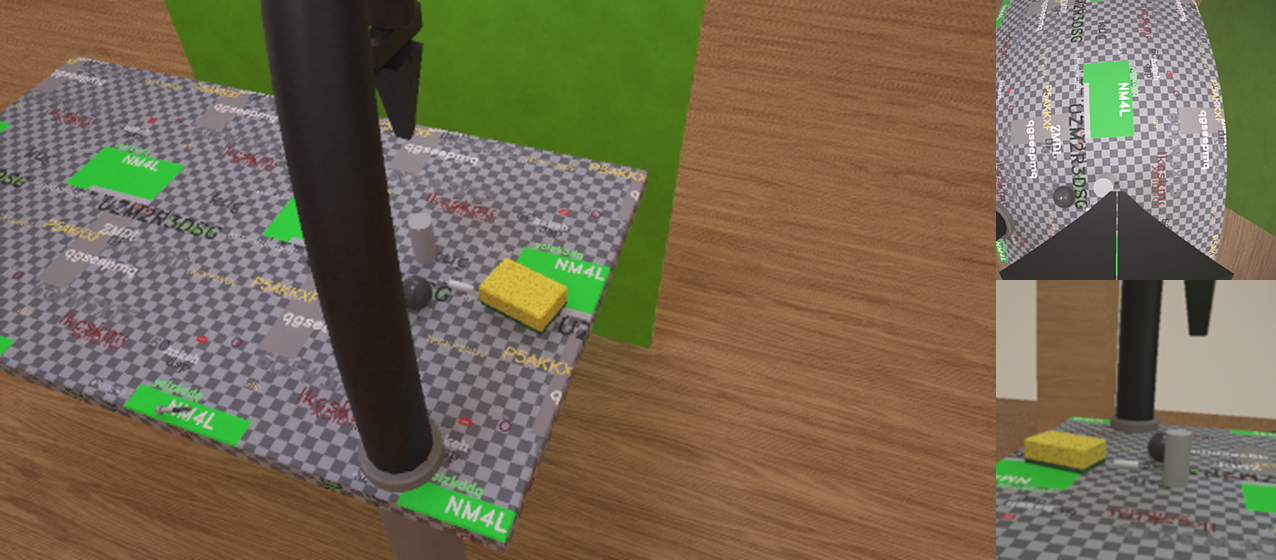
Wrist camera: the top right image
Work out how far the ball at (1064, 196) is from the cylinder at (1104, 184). Somewhere around 3.2 in.
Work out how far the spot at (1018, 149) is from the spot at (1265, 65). Somewhere around 28.9 in.
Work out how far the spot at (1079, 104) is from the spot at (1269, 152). Somewhere around 22.7 in.
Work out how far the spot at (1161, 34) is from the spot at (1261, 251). Somewhere around 79.2 in.
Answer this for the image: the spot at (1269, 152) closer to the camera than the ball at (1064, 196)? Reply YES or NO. NO
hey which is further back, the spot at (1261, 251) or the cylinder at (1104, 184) The spot at (1261, 251) is more distant.
